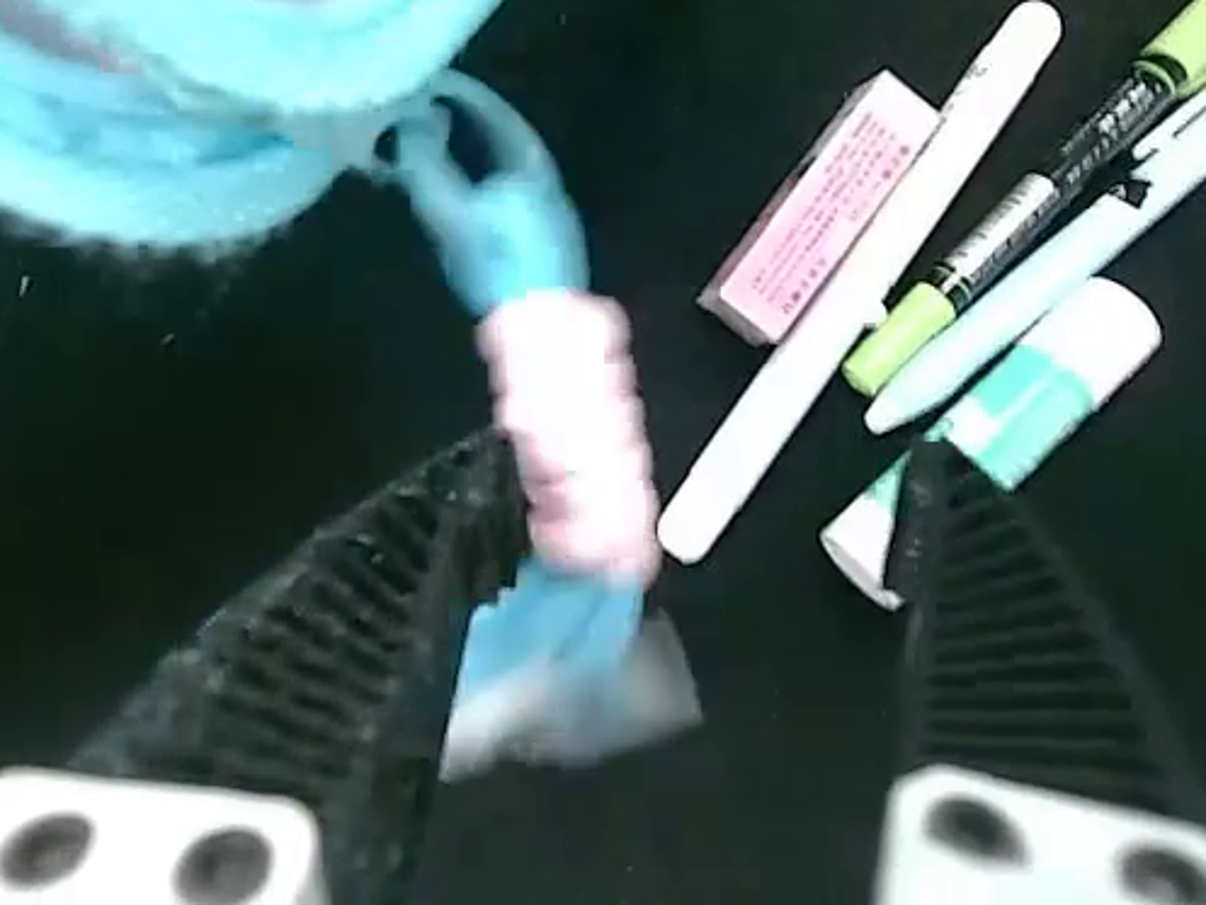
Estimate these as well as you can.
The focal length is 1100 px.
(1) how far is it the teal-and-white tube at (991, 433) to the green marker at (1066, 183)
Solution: ~2.3 inches.
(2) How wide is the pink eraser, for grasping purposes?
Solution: ~0.7 inches.
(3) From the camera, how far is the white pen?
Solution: ~9.1 inches.
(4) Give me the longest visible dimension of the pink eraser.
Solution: ~2.4 inches.
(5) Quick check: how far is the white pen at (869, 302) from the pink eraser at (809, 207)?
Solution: ~1.0 inches.
